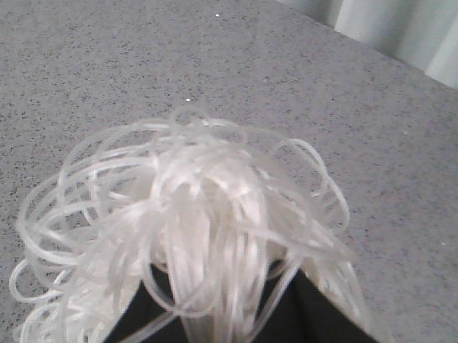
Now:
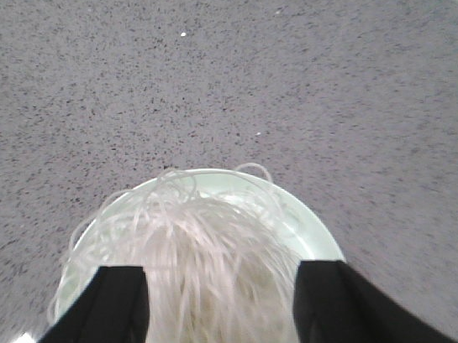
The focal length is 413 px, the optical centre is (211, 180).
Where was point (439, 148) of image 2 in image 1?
[403, 191]
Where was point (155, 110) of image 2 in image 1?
hidden
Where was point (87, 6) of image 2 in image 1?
[108, 79]
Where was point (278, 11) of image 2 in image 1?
[266, 80]
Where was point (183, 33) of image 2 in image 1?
[188, 100]
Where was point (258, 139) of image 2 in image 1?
hidden
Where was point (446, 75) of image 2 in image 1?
[408, 129]
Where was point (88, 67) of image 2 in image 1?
[110, 129]
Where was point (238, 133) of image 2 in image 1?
hidden
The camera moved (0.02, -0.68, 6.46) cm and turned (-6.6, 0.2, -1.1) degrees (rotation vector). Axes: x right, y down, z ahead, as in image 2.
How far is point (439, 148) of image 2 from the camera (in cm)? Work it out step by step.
Same point in image 1: (403, 191)
Lens distortion: small
Corrected for the turn = (403, 191) rotated by (6.6, -0.2, 1.1) degrees = (402, 147)
Shift in x = 402 - 439 = -37 px
Pixels from centre = 402 - 211 = 191 px
Depth = (focal length · move right - pixels from centre · move ahead) / shift = (413 · 0.02 - 191 · 6.46) / (-37) = (8.26 - 1233.86) / (-37) = -1225.6 / (-37) = 33.1 cm
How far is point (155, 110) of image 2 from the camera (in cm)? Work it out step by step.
Same point in image 1: hidden, so can't triangulate
Estimated depth ≈ 34.8 cm
